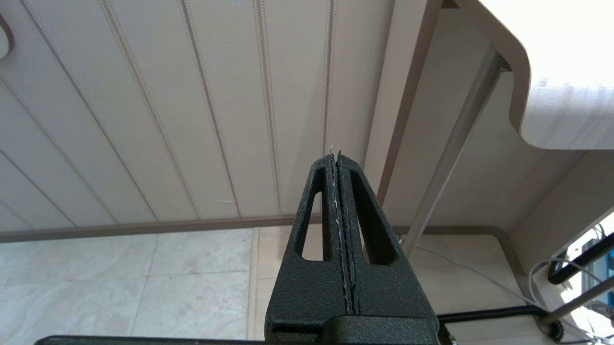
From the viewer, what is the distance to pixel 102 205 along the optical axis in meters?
0.785

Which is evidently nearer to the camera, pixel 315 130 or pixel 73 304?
pixel 315 130

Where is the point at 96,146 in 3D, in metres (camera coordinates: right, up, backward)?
(-0.446, 0.064, -0.655)

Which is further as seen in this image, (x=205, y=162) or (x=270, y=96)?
(x=205, y=162)

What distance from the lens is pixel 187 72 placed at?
556 millimetres

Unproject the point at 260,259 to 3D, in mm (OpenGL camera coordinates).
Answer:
(-121, -217, -819)

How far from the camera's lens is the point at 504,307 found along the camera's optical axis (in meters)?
0.746

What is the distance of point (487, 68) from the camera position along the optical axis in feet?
1.070

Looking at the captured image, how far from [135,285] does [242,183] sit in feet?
1.192

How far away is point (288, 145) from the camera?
69.7cm

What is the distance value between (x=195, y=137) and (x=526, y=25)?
0.587 m

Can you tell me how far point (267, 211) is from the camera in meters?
0.857

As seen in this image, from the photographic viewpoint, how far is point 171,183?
2.451ft

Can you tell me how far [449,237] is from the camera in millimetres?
880

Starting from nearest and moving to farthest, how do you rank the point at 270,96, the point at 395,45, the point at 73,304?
the point at 395,45 → the point at 270,96 → the point at 73,304

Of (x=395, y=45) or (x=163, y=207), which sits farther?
(x=163, y=207)

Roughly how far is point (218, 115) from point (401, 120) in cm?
35.4

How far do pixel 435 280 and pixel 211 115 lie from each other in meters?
0.674

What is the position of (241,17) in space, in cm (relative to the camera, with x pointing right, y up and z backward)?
(-10.4, 25.6, -49.7)

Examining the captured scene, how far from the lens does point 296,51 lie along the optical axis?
54.3 centimetres

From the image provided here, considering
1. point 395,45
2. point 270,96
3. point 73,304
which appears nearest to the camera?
point 395,45

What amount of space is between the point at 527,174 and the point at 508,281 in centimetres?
28.5

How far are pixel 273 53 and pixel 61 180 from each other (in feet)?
1.908
